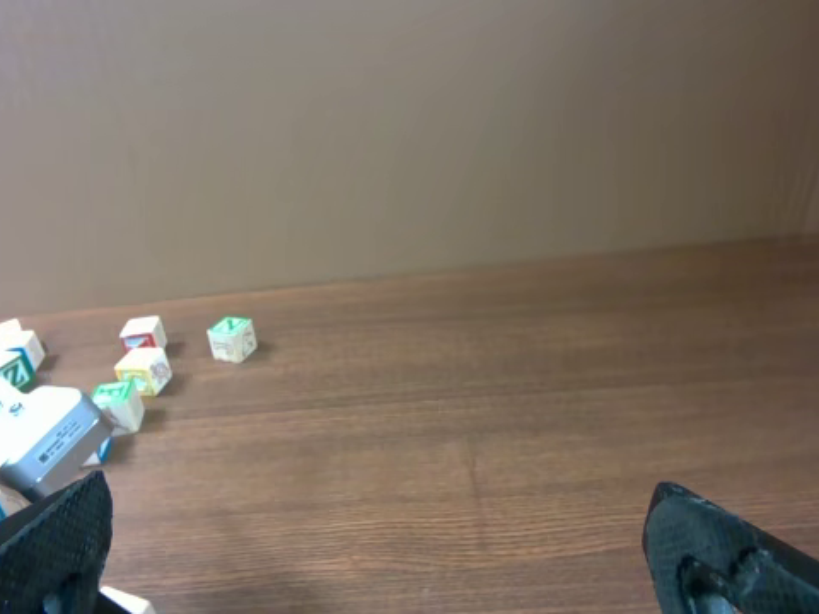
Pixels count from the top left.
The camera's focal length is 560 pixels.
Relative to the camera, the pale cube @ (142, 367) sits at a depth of 0.447 m.
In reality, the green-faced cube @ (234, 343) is 0.039 m wide.
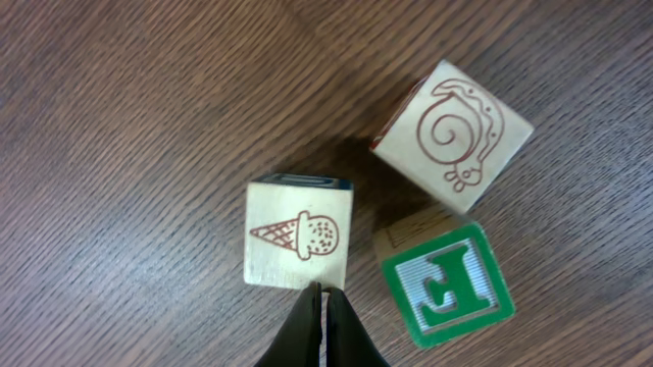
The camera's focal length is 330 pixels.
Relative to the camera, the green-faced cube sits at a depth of 0.092 m.
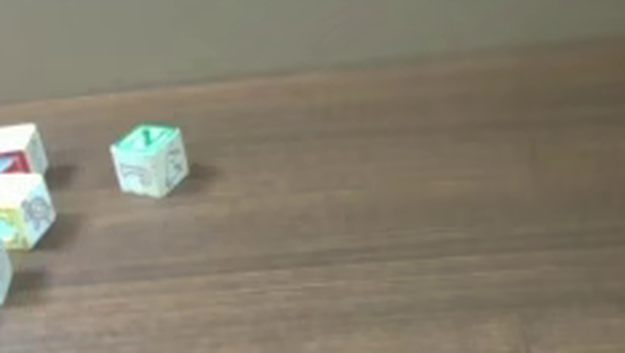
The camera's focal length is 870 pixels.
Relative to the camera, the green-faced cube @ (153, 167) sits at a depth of 0.488 m.
